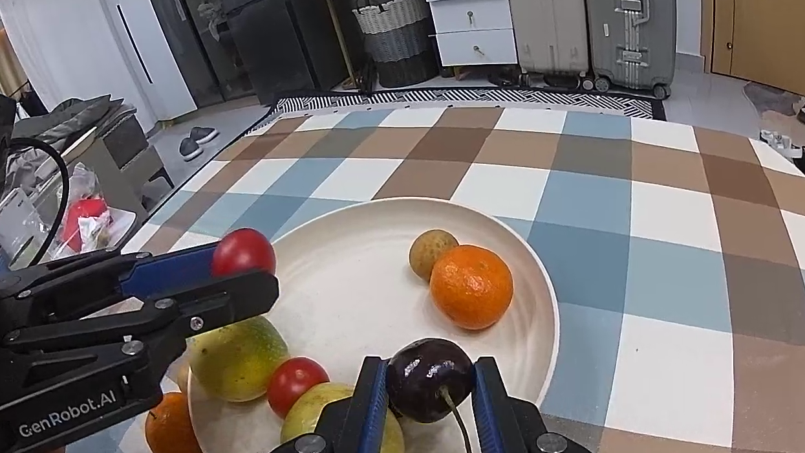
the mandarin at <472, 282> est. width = 5 cm
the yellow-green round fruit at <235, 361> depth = 20 cm
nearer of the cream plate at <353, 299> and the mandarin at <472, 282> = the mandarin
